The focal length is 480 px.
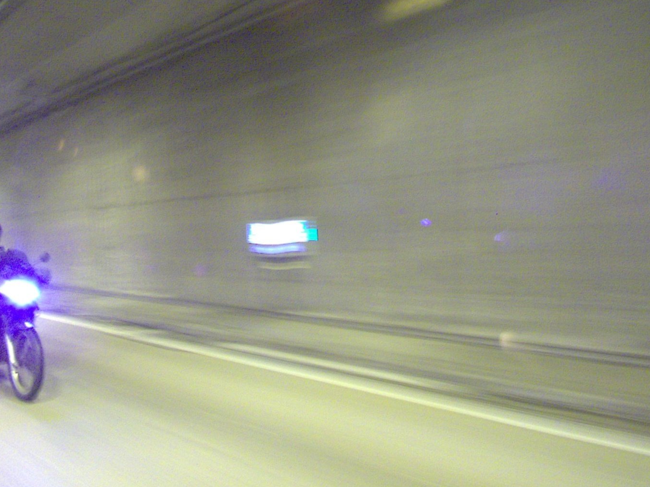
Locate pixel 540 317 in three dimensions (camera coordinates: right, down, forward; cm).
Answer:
(232, 78, 552)

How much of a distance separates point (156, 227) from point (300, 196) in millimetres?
3785

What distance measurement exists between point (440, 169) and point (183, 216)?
510 cm

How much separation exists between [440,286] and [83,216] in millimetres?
8957

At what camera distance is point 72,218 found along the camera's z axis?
11.6 m

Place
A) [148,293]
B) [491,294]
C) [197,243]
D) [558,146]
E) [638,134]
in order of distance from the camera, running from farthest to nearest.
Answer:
[148,293] → [197,243] → [491,294] → [558,146] → [638,134]

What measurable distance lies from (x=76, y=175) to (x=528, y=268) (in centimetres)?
1032

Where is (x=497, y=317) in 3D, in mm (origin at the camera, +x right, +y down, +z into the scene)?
(1974, 834, 5834)

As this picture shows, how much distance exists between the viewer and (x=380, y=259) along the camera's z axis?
6.61 metres

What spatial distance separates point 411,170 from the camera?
627 centimetres

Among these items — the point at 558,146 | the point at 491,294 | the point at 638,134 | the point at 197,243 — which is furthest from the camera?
the point at 197,243

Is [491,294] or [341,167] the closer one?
[491,294]

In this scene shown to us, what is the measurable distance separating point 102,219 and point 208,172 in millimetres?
3845

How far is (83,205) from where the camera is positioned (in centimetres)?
1114

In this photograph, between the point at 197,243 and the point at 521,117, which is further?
the point at 197,243

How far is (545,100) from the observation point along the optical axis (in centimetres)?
539

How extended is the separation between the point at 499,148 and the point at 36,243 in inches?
495

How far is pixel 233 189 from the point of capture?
8120mm

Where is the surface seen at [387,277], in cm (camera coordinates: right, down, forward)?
(83, 44, 670)

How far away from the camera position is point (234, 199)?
8.20m

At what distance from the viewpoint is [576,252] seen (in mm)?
5332

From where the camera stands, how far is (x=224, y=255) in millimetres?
8396

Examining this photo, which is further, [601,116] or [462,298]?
[462,298]
